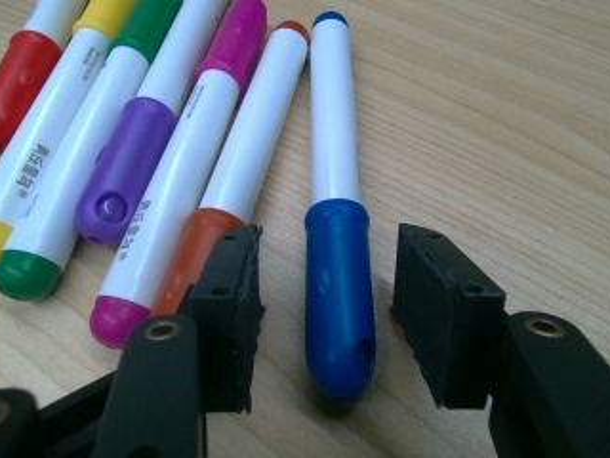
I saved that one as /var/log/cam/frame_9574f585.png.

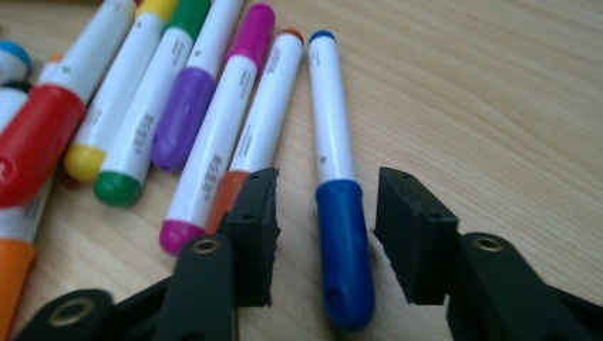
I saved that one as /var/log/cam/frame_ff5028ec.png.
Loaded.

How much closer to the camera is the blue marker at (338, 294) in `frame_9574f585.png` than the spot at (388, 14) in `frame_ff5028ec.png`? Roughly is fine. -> 10 cm
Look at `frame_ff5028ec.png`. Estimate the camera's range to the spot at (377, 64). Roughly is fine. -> 16 cm
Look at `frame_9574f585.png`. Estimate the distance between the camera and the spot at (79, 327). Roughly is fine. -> 11 cm
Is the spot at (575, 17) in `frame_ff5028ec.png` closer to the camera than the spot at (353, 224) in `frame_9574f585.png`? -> no
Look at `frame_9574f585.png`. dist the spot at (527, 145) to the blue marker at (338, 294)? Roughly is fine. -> 10 cm
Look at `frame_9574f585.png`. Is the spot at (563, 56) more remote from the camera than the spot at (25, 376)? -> yes
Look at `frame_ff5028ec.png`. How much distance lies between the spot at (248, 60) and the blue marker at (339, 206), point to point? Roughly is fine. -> 8 cm
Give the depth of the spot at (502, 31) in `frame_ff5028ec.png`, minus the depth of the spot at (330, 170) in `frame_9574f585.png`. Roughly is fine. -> 8 cm
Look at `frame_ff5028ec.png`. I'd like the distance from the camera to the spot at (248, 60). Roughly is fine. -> 14 cm
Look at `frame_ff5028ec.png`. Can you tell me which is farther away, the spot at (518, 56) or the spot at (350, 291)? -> the spot at (518, 56)
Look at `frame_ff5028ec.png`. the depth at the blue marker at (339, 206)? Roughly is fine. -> 9 cm
